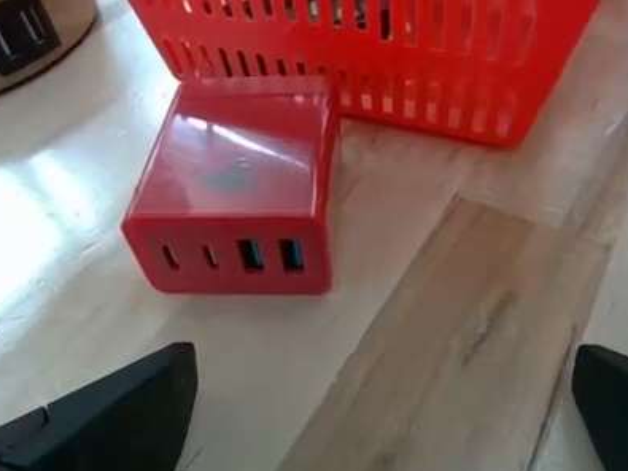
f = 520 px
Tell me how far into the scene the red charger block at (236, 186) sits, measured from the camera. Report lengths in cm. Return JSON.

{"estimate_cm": 10.8}

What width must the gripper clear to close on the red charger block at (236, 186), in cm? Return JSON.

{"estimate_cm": 4.1}

